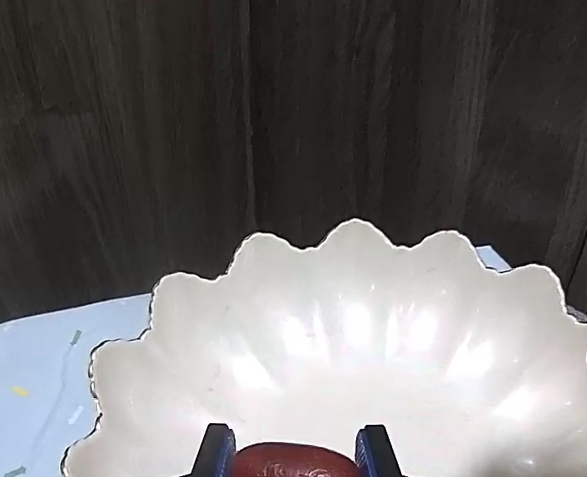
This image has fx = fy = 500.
Operator: Quick check: how far is the point at column 270, row 375 from the point at column 117, row 397? [inches] Just the number.
Robot: 3.9
Operator: depth from camera for the point at column 216, row 303
[inches] Just the number.
Robot: 11.2
Operator: Compute the depth of the point at column 270, row 375 in camera coordinates. [inches] Just the number.
Robot: 11.3
